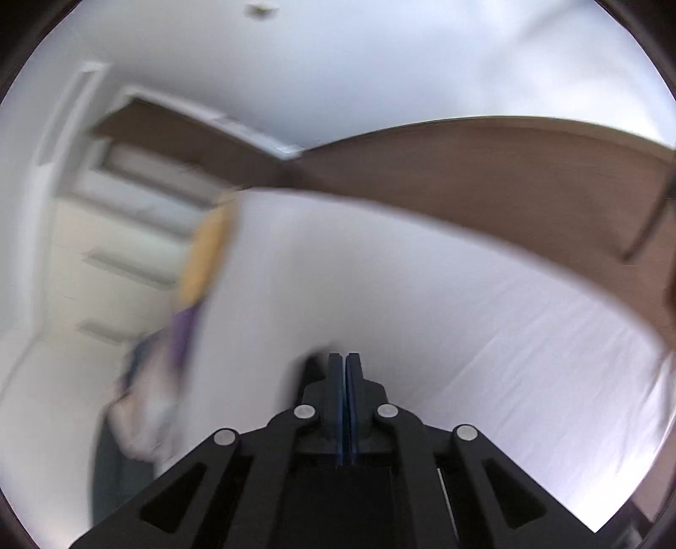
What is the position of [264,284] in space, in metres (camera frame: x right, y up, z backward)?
(-0.125, 0.013, -0.418)

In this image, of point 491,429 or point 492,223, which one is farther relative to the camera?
point 492,223

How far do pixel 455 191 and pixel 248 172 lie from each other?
1900 mm

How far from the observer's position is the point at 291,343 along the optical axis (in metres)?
0.284

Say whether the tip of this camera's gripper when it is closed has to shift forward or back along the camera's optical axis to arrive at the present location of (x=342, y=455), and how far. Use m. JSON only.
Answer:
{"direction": "back", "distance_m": 0.060}

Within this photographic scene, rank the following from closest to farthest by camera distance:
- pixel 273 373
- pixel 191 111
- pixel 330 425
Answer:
pixel 330 425 → pixel 273 373 → pixel 191 111

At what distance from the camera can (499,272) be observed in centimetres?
11.4

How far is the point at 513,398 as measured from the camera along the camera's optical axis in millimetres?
92

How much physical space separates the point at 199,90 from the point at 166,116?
1.534 feet

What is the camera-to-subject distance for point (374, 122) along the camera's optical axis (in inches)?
53.32

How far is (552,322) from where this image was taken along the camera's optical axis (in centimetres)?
8.6

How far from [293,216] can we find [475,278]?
0.309m

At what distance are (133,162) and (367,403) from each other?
3.160m

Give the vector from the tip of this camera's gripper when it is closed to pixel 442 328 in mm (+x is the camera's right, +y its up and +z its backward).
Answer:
(56, 16, -7)

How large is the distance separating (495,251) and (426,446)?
0.103 meters

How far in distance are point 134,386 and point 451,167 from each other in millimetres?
1667

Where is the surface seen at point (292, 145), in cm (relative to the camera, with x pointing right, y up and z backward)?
(-45.2, 139.0, -215.6)

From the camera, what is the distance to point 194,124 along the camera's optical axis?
5.840 ft

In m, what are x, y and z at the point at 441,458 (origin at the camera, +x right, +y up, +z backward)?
(0.032, -0.052, -0.065)

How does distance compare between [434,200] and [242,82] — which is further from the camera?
[242,82]

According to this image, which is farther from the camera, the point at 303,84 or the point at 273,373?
the point at 303,84

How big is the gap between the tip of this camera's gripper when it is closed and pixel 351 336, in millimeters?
72

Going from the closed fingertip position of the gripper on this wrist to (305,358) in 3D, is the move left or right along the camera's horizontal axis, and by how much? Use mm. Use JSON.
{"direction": "left", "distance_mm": 35}

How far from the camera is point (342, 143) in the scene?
1767mm

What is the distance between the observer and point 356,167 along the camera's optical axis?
1.505m

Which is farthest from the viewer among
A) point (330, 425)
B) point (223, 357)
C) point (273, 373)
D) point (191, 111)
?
point (191, 111)

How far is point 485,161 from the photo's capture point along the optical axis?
785 mm
